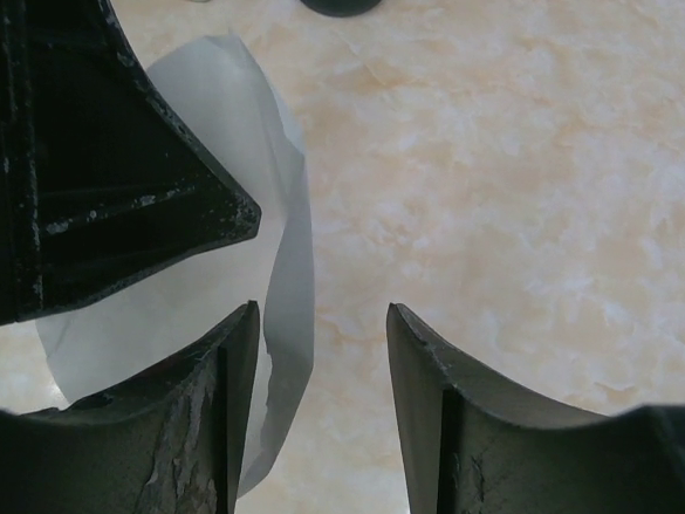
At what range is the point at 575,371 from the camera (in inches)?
12.21

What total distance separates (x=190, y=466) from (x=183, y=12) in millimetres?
412

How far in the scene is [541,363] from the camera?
0.311 meters

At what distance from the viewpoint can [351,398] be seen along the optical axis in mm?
301

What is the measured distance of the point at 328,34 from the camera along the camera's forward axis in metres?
0.384

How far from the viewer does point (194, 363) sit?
0.304ft

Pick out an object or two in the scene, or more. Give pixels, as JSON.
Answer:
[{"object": "filter", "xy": [224, 108]}]

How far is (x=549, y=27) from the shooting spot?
394mm

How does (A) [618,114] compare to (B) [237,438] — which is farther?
(A) [618,114]

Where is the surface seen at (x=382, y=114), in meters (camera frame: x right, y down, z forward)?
(0.031, -0.113, 0.363)

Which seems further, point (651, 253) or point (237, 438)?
point (651, 253)

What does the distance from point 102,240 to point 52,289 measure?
0.056 ft

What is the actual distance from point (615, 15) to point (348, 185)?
0.289 m

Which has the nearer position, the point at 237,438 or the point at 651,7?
the point at 237,438

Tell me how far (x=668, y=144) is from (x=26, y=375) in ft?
1.645

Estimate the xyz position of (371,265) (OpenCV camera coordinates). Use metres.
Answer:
(0.021, 0.006, 0.327)

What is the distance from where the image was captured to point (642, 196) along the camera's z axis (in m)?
0.350

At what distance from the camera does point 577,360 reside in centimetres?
31.3
